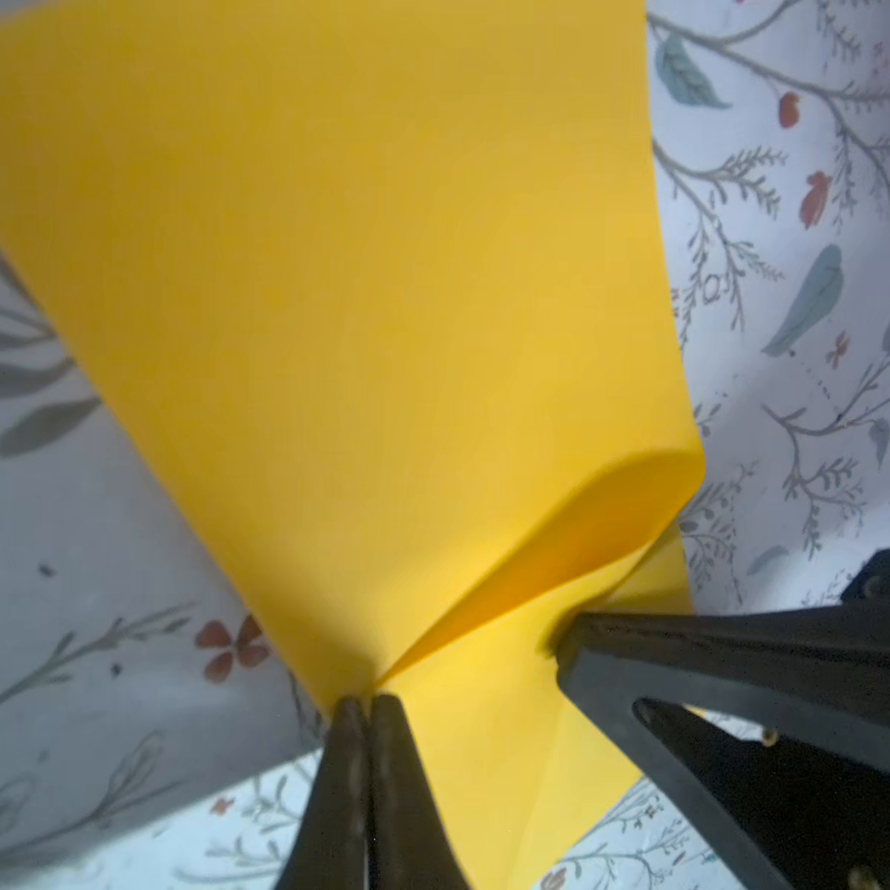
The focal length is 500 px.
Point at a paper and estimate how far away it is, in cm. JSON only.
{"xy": [319, 211], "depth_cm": 6.7}
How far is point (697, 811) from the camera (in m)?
0.108
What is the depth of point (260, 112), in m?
0.061
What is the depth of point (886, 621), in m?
0.105
